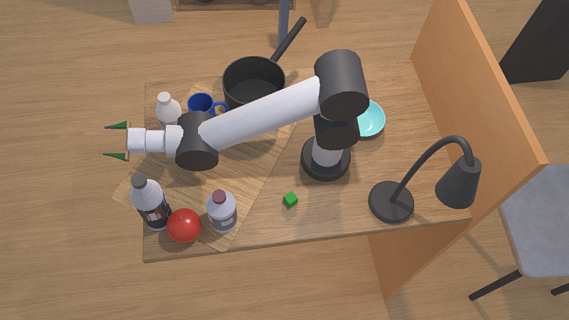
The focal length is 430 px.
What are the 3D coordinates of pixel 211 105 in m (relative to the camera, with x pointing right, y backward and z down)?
(-0.189, -1.114, -0.143)

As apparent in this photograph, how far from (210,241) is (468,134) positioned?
2.217ft

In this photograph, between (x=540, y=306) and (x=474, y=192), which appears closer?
(x=474, y=192)

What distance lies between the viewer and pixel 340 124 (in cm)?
90.4

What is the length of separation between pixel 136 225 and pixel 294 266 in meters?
0.755

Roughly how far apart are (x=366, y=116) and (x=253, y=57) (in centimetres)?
35.4

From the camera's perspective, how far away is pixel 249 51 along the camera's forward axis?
2.554 meters

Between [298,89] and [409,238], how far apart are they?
0.860 metres

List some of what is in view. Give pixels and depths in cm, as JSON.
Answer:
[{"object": "cube", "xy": [290, 199], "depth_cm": 104.4}, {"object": "bottle", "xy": [150, 202], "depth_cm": 89.0}, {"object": "pot", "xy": [256, 74], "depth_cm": 123.6}]

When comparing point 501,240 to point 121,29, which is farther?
point 121,29

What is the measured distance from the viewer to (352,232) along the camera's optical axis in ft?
3.403

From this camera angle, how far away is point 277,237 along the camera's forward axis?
1.023m

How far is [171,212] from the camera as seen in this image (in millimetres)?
1009

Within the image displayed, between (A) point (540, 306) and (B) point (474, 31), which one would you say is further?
(A) point (540, 306)

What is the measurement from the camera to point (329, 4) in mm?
2521

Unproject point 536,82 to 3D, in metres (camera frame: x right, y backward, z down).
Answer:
(1.489, -2.531, -0.460)

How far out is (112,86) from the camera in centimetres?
238.3

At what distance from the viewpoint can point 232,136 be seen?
93.6cm
